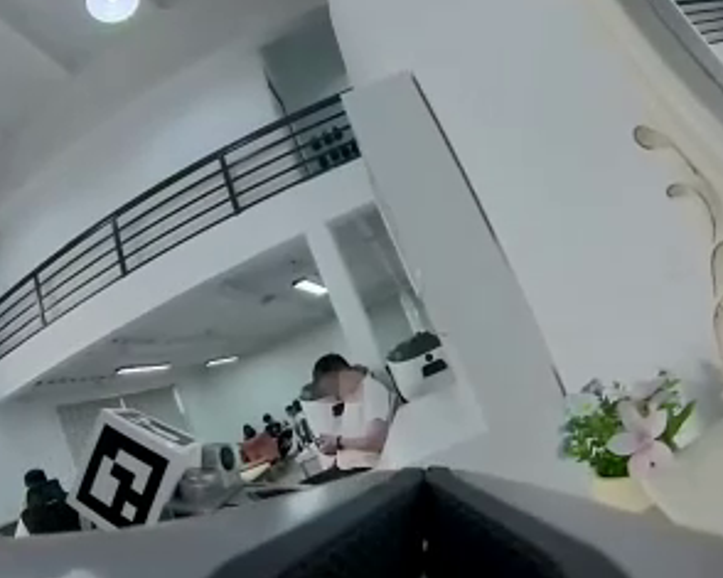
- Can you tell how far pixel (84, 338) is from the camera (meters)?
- 3.862 m
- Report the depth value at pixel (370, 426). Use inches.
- 73.7 in
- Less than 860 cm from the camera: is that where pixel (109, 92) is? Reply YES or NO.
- YES
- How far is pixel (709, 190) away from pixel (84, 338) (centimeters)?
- 506.0 cm
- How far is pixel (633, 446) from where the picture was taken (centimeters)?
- 28.2 cm
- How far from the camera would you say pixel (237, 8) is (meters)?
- 3.894 m
